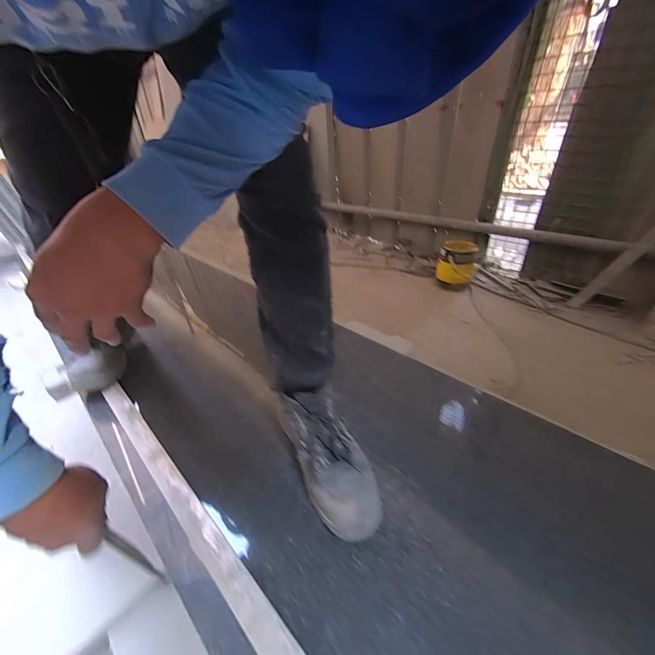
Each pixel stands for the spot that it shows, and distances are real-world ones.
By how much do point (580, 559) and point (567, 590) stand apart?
0.183 ft

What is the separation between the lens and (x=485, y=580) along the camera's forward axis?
0.402 metres

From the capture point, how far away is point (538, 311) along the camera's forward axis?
130.9 centimetres

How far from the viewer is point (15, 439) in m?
0.263

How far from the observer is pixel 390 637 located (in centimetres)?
36.2

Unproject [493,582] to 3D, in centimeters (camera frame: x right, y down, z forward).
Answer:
(22.7, 35.0, 39.9)

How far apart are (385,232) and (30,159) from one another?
1897mm

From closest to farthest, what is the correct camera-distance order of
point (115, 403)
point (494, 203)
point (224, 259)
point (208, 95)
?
point (208, 95)
point (115, 403)
point (494, 203)
point (224, 259)

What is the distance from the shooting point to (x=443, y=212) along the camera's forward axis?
166.1cm

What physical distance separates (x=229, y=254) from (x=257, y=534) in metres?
1.791

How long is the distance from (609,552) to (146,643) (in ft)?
2.219

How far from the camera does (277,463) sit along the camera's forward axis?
562 mm

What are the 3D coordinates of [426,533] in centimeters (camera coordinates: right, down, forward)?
(15.2, 31.6, 44.8)

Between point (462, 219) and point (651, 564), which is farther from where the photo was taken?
point (462, 219)

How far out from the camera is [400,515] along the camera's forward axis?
472mm

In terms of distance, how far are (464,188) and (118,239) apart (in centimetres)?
175.4

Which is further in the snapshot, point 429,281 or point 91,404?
point 429,281

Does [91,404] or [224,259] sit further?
[224,259]

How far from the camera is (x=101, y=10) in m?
0.189

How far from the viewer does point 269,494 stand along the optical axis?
1.686 feet

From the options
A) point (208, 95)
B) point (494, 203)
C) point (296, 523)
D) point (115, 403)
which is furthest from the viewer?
point (494, 203)

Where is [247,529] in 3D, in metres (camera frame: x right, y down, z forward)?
(-0.129, 0.323, 0.467)

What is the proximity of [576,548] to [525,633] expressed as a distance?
156 millimetres
